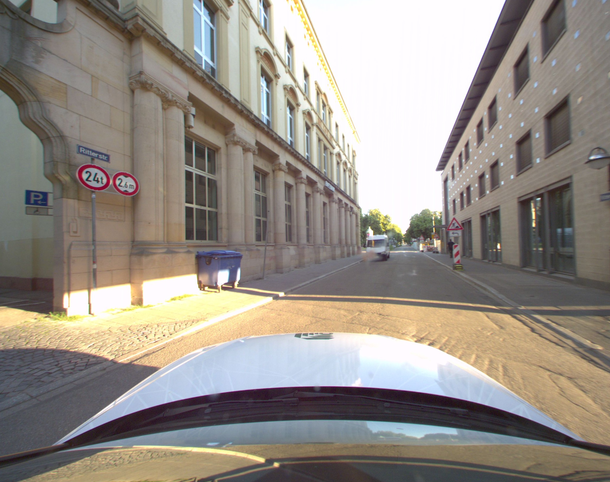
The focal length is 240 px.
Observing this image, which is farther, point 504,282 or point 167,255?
point 504,282

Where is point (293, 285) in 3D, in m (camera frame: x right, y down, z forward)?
(-0.46, 1.73, 9.39)

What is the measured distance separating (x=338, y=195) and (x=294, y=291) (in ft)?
57.5

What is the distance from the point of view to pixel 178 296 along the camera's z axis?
22.6 ft

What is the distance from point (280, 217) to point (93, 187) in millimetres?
8445

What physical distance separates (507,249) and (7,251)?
22.1m

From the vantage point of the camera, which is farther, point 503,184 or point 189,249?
point 503,184

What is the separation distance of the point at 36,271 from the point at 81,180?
5.62 metres

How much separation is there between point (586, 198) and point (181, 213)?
39.5 feet

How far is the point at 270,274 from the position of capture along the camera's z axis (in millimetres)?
12290

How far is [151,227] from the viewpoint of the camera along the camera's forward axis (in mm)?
6401

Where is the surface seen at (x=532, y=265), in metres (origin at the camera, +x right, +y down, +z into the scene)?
(10.17, 1.08, 10.32)

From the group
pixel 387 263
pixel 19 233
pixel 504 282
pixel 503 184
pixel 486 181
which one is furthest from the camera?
pixel 387 263

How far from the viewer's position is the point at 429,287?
824 cm

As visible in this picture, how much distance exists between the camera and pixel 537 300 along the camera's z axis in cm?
584

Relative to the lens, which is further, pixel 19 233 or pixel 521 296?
pixel 19 233

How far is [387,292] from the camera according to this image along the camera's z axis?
7.44 meters

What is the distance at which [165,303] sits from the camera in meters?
6.46

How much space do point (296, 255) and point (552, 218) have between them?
12089 millimetres

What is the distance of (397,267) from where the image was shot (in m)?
15.0

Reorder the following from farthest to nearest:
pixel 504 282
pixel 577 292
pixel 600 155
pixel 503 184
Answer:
pixel 503 184 → pixel 504 282 → pixel 577 292 → pixel 600 155

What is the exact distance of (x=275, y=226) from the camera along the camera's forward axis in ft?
43.3

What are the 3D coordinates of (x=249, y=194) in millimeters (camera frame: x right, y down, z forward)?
(-2454, -2000, 10461)
